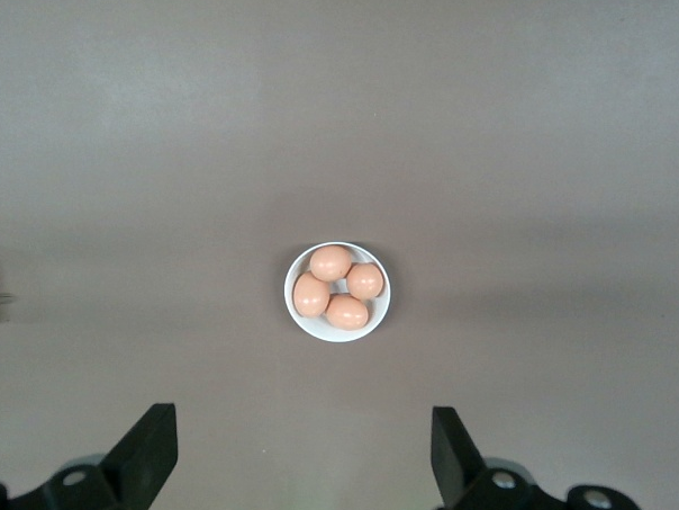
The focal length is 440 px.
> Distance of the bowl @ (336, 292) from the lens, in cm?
~52.3 cm
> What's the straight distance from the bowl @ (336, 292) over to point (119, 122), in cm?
~32.1 cm
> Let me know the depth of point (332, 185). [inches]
~20.0 in
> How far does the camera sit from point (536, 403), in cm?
~56.8 cm
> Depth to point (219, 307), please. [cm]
~55.6 cm
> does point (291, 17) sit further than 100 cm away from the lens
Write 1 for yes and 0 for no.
0
